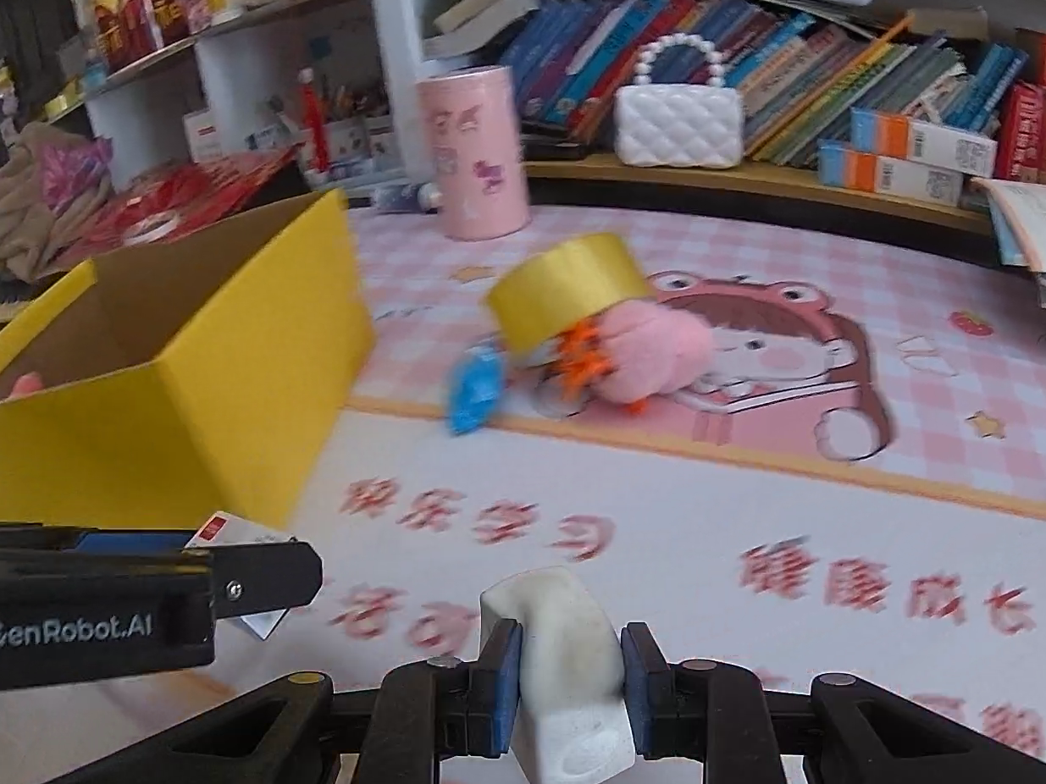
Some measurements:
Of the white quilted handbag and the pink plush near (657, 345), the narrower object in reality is the pink plush.
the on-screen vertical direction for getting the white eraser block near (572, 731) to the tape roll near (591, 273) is up
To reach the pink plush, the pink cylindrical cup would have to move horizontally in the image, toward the right.
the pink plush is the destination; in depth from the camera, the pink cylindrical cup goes closer
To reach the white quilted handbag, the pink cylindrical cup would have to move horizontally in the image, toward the right.
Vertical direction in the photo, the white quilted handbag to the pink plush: down.
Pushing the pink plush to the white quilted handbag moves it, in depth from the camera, farther
